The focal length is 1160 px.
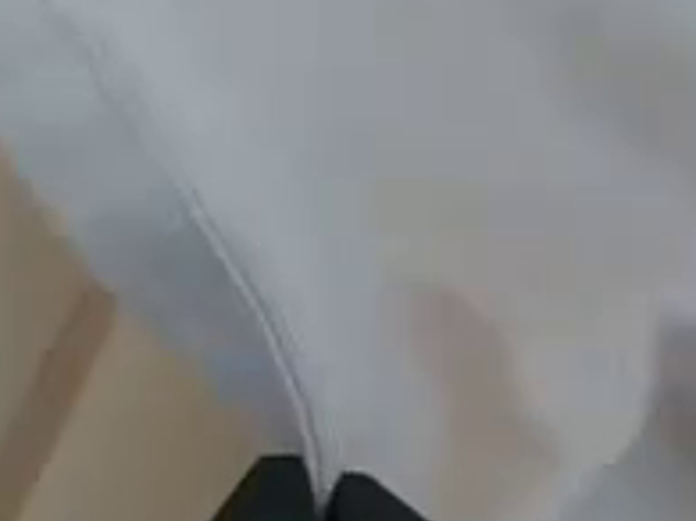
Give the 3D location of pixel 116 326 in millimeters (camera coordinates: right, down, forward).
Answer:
(-44, 13, 216)

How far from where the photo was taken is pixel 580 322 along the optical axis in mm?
226

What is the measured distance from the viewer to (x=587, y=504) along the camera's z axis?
0.230 m

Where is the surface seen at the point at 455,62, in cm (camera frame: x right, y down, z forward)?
(1.9, -3.7, 22.4)

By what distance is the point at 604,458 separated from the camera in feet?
0.749

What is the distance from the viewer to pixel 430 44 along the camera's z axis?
222 millimetres

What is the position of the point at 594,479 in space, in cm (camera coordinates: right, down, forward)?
(4.7, 4.3, 22.9)

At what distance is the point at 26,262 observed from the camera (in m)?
0.213

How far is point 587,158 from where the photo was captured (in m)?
0.231

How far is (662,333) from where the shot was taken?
0.233m

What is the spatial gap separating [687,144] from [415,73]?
0.188 feet

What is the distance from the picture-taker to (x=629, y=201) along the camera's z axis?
23.3cm

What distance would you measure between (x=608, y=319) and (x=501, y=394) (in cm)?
2.7

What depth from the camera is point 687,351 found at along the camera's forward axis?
0.235 meters
